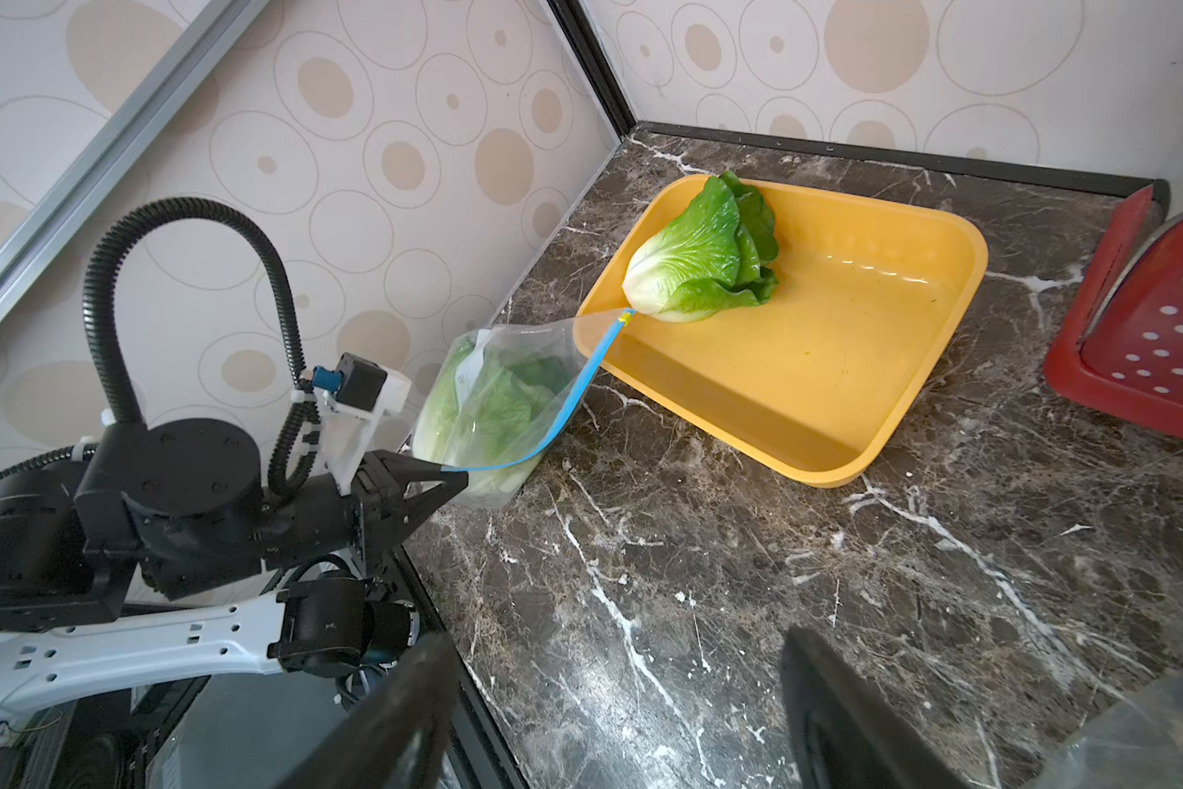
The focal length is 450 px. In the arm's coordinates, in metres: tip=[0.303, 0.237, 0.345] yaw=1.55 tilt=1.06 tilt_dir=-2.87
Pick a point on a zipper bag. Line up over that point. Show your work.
Zipper bag: at (493, 401)
Going straight down, the gripper lands at: (817, 675)
Offset right in the image: about -0.278 m
Offset up in the image: about 0.246 m
Image right, in the arm's axes = (cos(yaw), sin(yaw)) = (cos(1.55), sin(1.55)) = (0.021, 1.000)
Image up, in the arm's axes = (-sin(yaw), cos(yaw)) = (-1.000, 0.021)
Move = offset right * image right + offset up * image up = -0.278 * (0.021, 1.000) + 0.246 * (-1.000, 0.021) = (-0.252, -0.273) m
New position = tip + move = (0.303, 0.237) + (-0.252, -0.273) = (0.051, -0.036) m
Distance to move = sqrt((-0.252)^2 + (-0.273)^2) = 0.372 m
Already lined up (within 0.02 m)? 0.372 >= 0.02, so no
